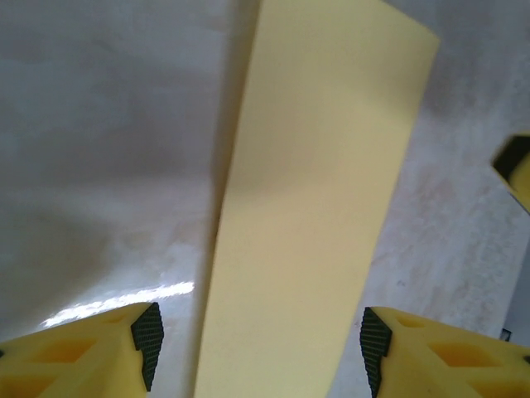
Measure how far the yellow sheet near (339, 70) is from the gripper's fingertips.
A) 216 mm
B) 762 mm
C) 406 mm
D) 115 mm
D) 115 mm
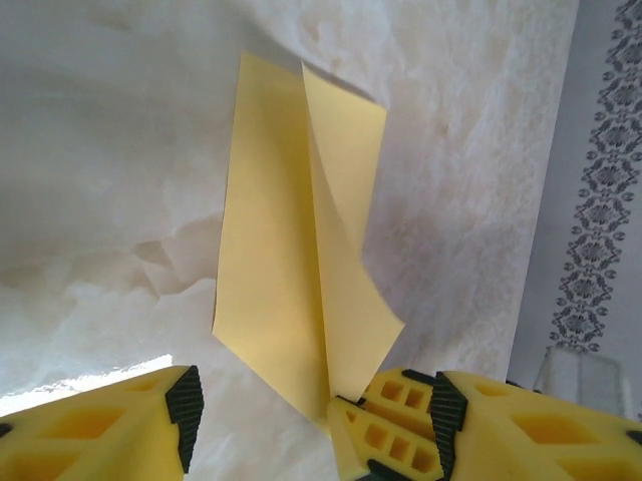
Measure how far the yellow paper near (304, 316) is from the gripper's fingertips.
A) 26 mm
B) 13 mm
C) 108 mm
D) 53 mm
C) 108 mm
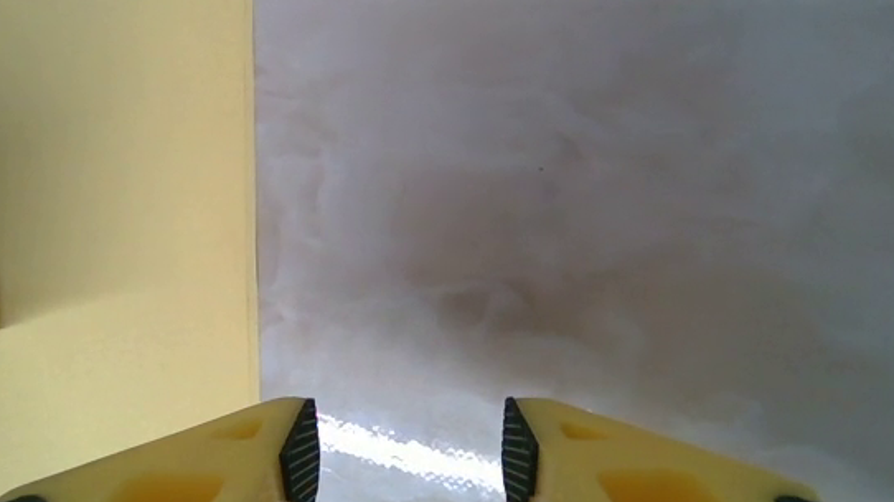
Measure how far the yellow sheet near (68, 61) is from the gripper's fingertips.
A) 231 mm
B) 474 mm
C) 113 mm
C) 113 mm
